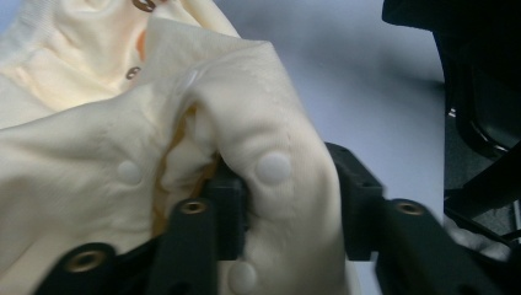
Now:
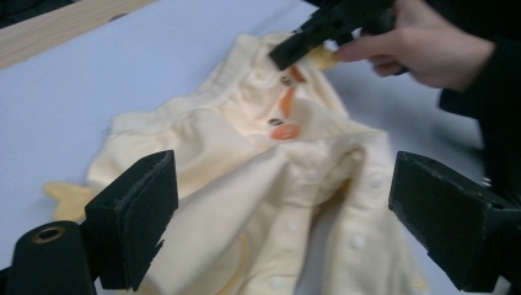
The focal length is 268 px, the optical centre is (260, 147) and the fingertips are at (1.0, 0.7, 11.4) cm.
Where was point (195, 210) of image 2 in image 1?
out of view
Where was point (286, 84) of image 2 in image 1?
[146, 8]
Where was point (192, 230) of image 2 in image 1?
out of view
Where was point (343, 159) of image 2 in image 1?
[186, 126]
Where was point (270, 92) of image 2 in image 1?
[110, 25]
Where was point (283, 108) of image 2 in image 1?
[139, 48]
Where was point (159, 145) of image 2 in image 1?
out of view
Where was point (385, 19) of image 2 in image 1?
out of view
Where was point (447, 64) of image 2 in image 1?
out of view
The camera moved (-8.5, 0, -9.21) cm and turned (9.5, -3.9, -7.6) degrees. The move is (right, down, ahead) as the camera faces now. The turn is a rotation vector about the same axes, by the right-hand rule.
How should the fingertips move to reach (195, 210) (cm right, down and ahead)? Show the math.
Match in image 1: out of view, so can't triangulate
Estimated depth ~ 16.1 cm
Right of the camera = (x - centre x) * depth / focal length = (195 - 260) * 16.1 / 268 = -3.9 cm
Down from the camera = (y - centre y) * depth / focal length = (210 - 147) * 16.1 / 268 = 3.8 cm
From the fingertips = (right, down, depth) - fingertips = (-3.9, 3.8, 16.1) - (1.0, 0.7, 11.4) = (-4.9, 3.1, 4.7) cm
Between the fingers? no
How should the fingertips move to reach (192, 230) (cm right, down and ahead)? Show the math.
Match in image 1: out of view, so can't triangulate
Estimated depth ~ 15.6 cm
Right of the camera = (x - centre x) * depth / focal length = (192 - 260) * 15.6 / 268 = -4.0 cm
Down from the camera = (y - centre y) * depth / focal length = (230 - 147) * 15.6 / 268 = 4.8 cm
From the fingertips = (right, down, depth) - fingertips = (-4.0, 4.8, 15.6) - (1.0, 0.7, 11.4) = (-5.0, 4.1, 4.2) cm
Between the fingers? no
